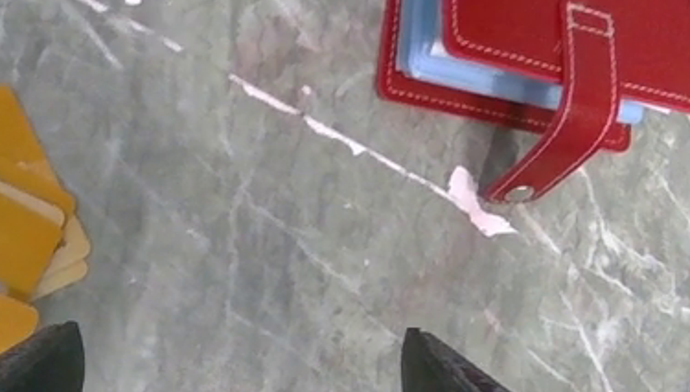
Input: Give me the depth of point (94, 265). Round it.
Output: It's 23 centimeters away.
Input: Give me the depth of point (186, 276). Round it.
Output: It's 24 centimeters away.
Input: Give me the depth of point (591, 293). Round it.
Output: It's 30 centimeters away.
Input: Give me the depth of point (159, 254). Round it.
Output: It's 24 centimeters away.
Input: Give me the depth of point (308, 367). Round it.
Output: It's 25 centimeters away.
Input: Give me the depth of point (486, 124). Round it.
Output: It's 29 centimeters away.
